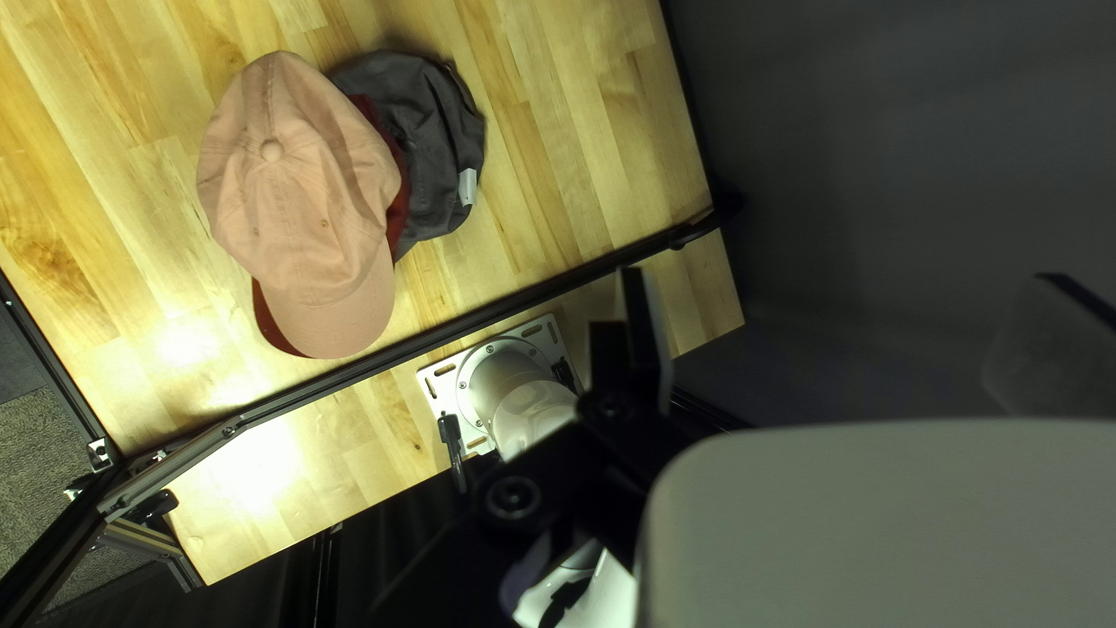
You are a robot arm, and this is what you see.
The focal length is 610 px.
<question>Check which of the pink hat and the grey cap is farther from the camera.</question>
<answer>The grey cap.</answer>
<question>Quick check: width of the pink hat in mm?</question>
<answer>~164 millimetres.</answer>
<question>how far the pink hat at (296, 164) from the grey cap at (412, 86)
I need it in mm.</question>
<answer>~158 millimetres.</answer>
